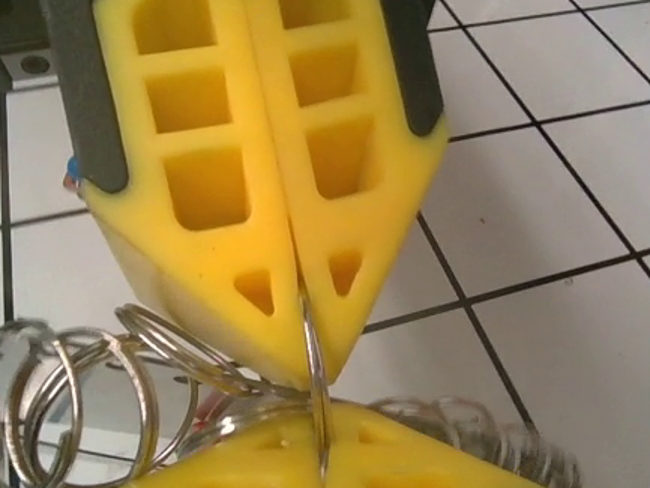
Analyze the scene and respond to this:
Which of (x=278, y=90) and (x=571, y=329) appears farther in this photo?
(x=571, y=329)

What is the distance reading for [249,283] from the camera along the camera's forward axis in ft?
0.26

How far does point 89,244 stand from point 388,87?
0.763ft

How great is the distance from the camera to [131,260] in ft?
0.27

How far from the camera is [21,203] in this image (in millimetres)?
290

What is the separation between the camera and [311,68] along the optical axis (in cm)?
8.4

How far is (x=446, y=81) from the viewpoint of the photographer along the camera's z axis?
376 millimetres

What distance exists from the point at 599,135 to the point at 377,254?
32.7 centimetres

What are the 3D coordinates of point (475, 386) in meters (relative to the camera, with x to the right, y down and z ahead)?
(0.065, 0.061, 0.259)

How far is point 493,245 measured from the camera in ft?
1.00

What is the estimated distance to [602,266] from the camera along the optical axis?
304 millimetres

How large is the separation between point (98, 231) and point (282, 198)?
0.23 m

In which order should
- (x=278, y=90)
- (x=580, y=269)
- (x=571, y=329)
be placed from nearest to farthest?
(x=278, y=90) → (x=571, y=329) → (x=580, y=269)

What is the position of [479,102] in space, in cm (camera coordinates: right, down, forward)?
(9.6, -8.7, 36.6)

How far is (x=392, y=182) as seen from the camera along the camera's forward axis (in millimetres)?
83

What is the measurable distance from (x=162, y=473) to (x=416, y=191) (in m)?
0.05

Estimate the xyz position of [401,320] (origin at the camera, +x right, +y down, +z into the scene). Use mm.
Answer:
(35, 35, 274)

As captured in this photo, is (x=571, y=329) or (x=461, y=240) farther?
(x=461, y=240)

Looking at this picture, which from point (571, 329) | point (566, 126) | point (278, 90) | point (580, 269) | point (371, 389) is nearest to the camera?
point (278, 90)

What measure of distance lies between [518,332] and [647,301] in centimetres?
7.2

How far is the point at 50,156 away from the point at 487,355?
0.24 meters

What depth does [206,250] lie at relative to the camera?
77 mm

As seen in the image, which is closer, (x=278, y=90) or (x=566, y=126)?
(x=278, y=90)
